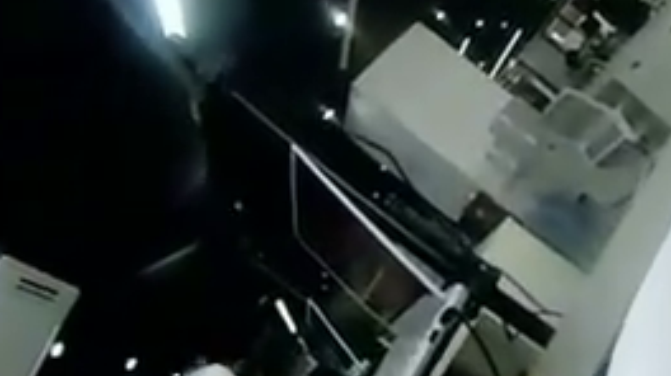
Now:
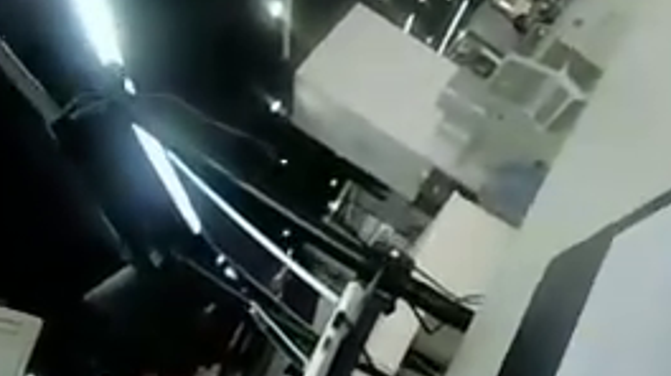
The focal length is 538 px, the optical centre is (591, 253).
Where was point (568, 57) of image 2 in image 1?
[623, 97]
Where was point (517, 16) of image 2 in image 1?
[569, 50]
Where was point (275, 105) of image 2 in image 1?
[328, 113]
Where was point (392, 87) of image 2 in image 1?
[445, 108]
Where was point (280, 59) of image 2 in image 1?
[338, 68]
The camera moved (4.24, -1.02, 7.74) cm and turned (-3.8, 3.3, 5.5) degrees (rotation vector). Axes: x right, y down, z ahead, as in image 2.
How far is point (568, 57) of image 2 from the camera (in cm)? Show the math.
In image 1: (623, 97)
Lens distortion: too large to triangulate
Depth by eye ≈ 303.8 cm
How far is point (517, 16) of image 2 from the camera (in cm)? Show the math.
In image 1: (569, 50)
Lens distortion: too large to triangulate
Depth by eye ≈ 454.2 cm
